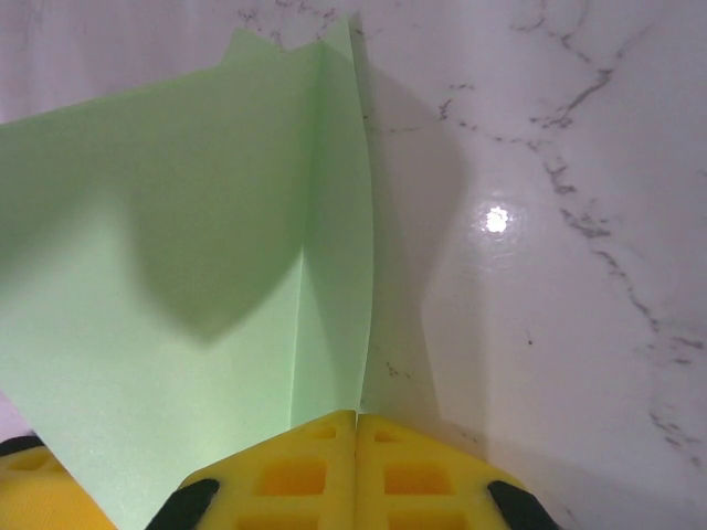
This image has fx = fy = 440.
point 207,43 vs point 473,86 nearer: Point 473,86.
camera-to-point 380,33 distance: 8.5 cm.
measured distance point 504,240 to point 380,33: 4.8 cm.
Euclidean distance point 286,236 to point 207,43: 8.3 cm.
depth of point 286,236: 10.2 cm.
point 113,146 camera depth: 8.1 cm.
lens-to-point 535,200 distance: 6.5 cm.
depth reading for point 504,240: 6.9 cm.
